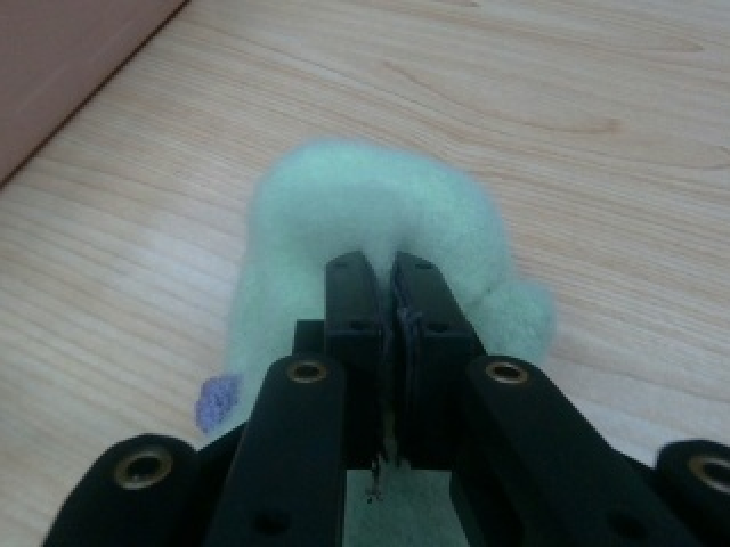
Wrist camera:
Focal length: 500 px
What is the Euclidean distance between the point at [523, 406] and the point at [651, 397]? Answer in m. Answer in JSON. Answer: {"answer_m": 0.104}
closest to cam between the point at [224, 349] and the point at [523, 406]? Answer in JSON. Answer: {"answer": "point at [523, 406]"}
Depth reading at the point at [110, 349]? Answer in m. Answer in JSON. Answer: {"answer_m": 0.149}
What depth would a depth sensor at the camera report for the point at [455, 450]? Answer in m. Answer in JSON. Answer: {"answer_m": 0.075}
